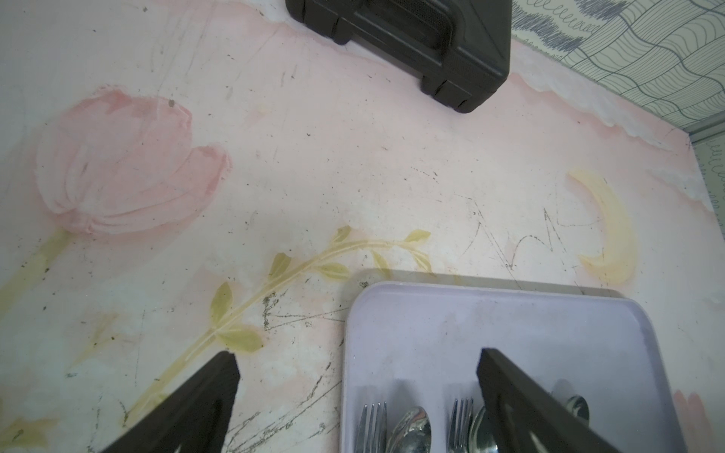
How far is pixel (x=508, y=203) from pixel (x=659, y=81) (centimetres)? Use a full sentence.
Answer:
In the real scene, pixel (x=508, y=203) and pixel (x=659, y=81) are separated by 46.1 cm, point to point.
Need depth of pixel (x=613, y=23) from the camera. Give it in centimetres. Use a full sentence.
Answer:
The range from the camera to pixel (x=613, y=23) is 39.2 cm.
Pixel (x=457, y=159) or pixel (x=358, y=321), farther from camera? Use a full sentence.
Answer:
In this photo, of pixel (x=457, y=159) and pixel (x=358, y=321), the more distant one is pixel (x=457, y=159).
Tell me the distance from the viewpoint to pixel (x=659, y=81). Give it in centimetres. Use a full sentence.
Answer:
Looking through the camera, pixel (x=659, y=81) is about 45.9 cm away.
What's the depth to pixel (x=309, y=74) (centimetres)? Use a full sentence.
Answer:
The range from the camera to pixel (x=309, y=74) is 25.6 cm.
Please report the distance between the lens and pixel (x=554, y=295). Give it in centimetres. Use a full sentence.
Answer:
Pixel (x=554, y=295) sits 27.5 cm from the camera.
How much is the distance from pixel (x=457, y=159) to pixel (x=309, y=74) (centimetres)? Use a full sentence.
Answer:
The estimated distance from pixel (x=309, y=74) to pixel (x=457, y=159) is 18.0 cm.
At what distance from the camera does pixel (x=508, y=203) appear (centimetres)? Use a full sentence.
Answer:
The z-distance from the camera to pixel (x=508, y=203) is 29.5 cm.
